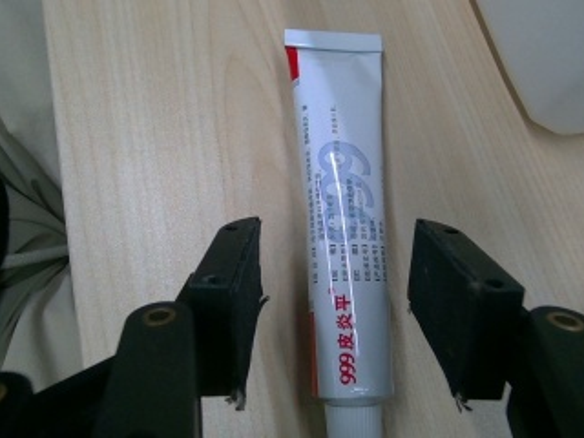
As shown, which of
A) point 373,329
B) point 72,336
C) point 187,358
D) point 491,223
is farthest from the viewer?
point 72,336

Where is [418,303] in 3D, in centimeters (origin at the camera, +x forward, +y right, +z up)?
(10.1, 3.3, -2.2)

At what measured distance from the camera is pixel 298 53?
0.13 meters

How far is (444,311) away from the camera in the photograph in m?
0.08

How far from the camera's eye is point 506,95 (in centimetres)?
14.0

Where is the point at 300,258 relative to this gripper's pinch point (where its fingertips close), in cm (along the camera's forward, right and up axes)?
(1.6, -0.8, -0.4)

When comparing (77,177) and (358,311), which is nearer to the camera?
(358,311)

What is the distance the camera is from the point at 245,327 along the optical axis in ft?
0.26

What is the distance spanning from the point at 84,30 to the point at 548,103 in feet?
0.55

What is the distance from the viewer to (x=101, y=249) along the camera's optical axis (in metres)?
0.13

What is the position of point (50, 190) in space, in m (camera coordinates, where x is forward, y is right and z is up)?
(0.264, -0.160, 0.019)

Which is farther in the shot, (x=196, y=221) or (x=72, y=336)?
(x=72, y=336)

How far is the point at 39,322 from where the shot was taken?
0.22 meters

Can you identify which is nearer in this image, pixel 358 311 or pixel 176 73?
pixel 358 311

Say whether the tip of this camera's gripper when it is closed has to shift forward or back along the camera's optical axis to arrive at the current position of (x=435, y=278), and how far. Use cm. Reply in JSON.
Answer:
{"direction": "back", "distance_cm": 2.9}

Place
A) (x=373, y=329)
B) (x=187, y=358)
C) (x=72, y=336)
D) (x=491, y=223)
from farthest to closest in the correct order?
1. (x=72, y=336)
2. (x=491, y=223)
3. (x=373, y=329)
4. (x=187, y=358)

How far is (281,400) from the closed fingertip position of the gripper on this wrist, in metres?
0.05

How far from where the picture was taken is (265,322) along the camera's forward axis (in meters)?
0.12

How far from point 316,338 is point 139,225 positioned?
7.0cm

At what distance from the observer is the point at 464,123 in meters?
0.14

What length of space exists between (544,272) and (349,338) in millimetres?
71

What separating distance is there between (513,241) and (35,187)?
0.900 ft

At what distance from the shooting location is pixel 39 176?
257 millimetres

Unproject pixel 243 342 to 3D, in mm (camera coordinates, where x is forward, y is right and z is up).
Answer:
(78, -9, -24)

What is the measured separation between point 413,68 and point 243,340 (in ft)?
0.38

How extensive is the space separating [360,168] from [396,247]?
1.15 inches

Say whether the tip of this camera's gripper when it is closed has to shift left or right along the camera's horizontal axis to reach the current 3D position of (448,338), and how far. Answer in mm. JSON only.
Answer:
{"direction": "right", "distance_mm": 20}
